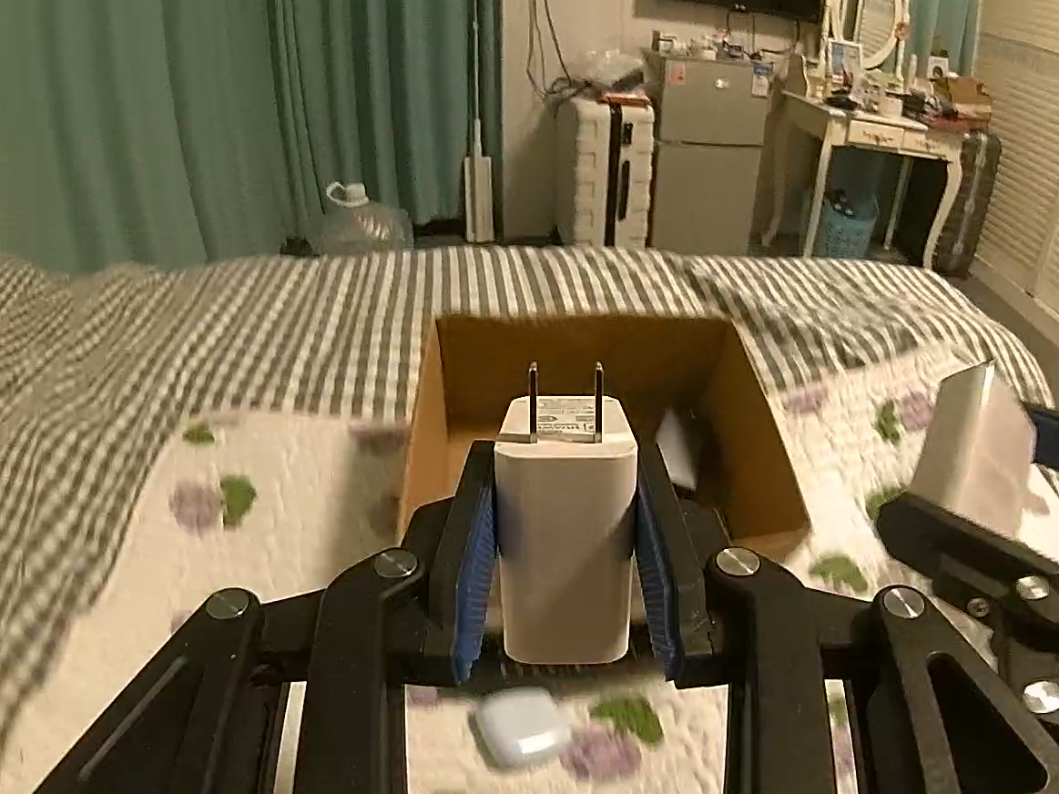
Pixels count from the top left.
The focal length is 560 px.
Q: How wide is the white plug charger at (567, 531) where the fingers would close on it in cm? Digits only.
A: 2.6
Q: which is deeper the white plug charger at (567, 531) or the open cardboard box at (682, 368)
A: open cardboard box
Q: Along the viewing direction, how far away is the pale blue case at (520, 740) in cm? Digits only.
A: 24.4
